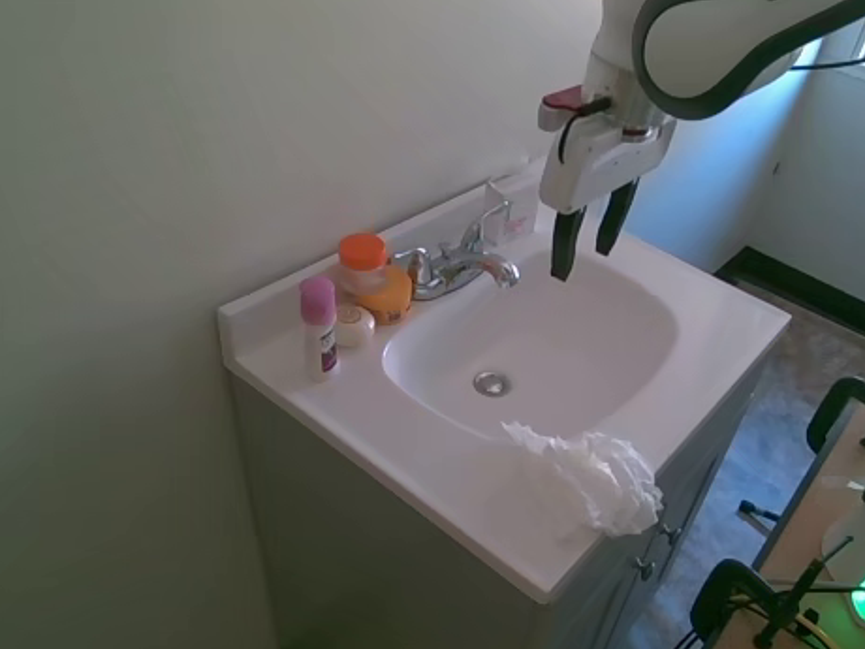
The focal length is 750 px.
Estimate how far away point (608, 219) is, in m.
0.83
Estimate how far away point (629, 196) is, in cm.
81.5
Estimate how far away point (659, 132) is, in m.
0.78
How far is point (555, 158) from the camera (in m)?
0.68
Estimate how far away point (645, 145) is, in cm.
76.6
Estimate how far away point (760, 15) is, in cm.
51.5
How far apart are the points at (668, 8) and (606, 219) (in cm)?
30.9
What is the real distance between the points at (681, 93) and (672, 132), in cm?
24.4
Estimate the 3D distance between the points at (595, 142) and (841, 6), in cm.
23.1
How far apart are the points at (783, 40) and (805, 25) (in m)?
0.02
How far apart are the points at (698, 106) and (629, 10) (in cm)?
13.5
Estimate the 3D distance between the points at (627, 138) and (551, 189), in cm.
9.1
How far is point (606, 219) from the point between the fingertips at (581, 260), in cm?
5.5
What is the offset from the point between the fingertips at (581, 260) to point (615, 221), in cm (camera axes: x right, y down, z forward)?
3.8, -4.4, -0.1
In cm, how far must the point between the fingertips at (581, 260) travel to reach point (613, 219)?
5.8
